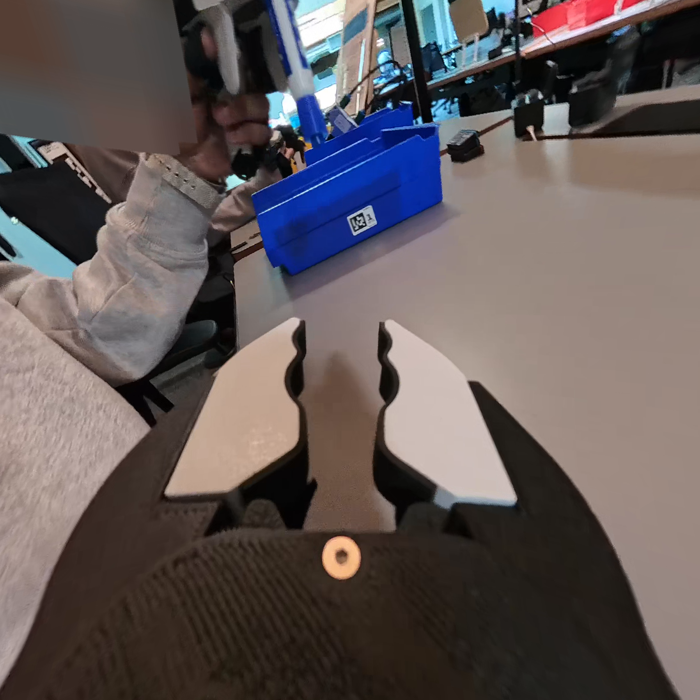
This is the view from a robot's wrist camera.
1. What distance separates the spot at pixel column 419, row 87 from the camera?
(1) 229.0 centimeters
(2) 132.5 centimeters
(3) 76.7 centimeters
(2) 132.5 centimeters
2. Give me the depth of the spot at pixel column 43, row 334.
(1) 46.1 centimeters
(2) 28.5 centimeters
(2) 28.5 centimeters
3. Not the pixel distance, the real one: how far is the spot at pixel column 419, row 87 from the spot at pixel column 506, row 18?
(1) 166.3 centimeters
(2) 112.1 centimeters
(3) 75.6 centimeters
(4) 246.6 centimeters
(4) 246.6 centimeters
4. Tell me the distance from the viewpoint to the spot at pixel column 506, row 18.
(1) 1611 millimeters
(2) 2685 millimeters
(2) 2685 millimeters
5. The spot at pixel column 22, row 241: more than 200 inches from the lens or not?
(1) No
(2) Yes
(1) No
